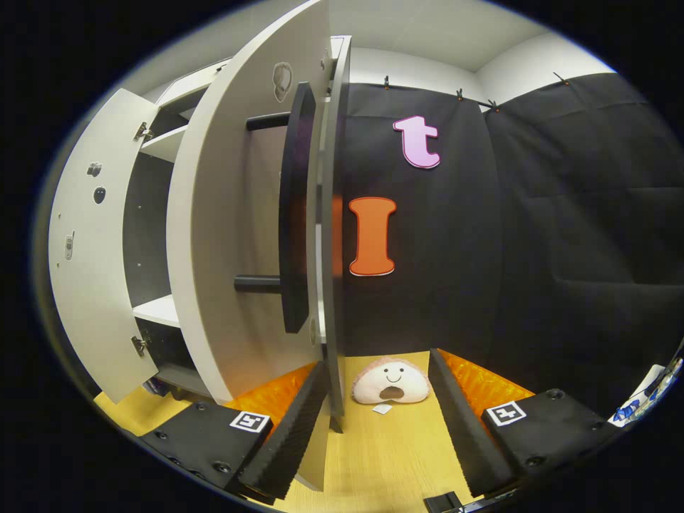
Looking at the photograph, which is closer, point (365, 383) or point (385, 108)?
point (365, 383)

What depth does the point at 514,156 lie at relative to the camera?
699 millimetres

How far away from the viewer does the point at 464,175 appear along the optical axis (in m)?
0.802

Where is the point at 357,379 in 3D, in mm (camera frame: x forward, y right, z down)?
(552, 33, 389)

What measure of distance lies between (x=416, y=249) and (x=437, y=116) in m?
0.718

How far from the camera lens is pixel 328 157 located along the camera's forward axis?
30.5cm

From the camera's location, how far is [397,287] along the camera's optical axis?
2.756 ft

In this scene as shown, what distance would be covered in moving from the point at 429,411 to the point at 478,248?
2.369 feet

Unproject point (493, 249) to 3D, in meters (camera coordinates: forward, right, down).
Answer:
(0.812, 0.637, -0.037)

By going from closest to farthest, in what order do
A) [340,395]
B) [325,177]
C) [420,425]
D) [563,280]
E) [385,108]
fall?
1. [325,177]
2. [340,395]
3. [420,425]
4. [563,280]
5. [385,108]

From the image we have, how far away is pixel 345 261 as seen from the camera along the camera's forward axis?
2.726 feet

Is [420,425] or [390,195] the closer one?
[420,425]

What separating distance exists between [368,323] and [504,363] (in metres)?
0.691

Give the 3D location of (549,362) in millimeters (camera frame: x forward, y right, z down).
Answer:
(517, 805, 480)

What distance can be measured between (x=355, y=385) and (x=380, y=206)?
68.4cm

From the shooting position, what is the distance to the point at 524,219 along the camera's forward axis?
27.44 inches

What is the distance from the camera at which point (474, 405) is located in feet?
0.221

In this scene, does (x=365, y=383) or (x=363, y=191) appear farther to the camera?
(x=363, y=191)

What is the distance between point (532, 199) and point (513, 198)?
0.318 feet

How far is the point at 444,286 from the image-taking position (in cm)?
83.6

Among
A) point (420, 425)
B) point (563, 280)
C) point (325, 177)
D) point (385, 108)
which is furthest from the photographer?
point (385, 108)

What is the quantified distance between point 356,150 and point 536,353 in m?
1.193

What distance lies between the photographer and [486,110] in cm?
78.7
